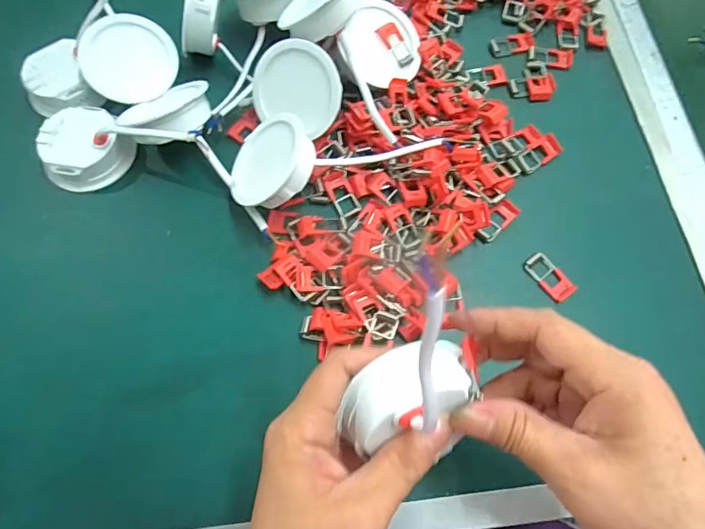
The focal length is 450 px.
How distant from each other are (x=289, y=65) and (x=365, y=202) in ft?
0.380

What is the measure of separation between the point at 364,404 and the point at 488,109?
0.872ft

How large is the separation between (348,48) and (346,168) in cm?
8.9

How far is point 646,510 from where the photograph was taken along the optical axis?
0.164 meters

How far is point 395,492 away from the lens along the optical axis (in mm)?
187

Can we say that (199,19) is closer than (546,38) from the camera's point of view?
Yes

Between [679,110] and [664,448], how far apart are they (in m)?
0.326

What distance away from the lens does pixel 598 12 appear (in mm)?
402

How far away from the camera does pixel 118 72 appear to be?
35.8 cm

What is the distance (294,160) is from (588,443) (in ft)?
0.769

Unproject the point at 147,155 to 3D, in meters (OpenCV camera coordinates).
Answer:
(-0.166, -0.088, 0.366)

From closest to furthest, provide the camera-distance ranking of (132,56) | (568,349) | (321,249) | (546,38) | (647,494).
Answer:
(647,494) → (568,349) → (321,249) → (132,56) → (546,38)

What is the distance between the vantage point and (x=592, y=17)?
40.0cm

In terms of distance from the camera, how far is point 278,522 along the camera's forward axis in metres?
0.182

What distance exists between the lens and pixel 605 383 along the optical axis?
0.181 metres

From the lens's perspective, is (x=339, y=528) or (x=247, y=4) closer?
(x=339, y=528)

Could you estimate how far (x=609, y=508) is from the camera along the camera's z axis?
170 mm

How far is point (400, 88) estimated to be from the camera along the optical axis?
1.175 ft

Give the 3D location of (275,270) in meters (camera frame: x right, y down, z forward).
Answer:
(-0.054, 0.004, 0.320)

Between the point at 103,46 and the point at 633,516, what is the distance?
438 millimetres

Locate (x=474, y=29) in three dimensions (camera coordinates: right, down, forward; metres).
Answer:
(0.110, -0.212, 0.408)

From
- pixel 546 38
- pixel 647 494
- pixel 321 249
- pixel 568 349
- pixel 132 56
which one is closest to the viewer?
pixel 647 494
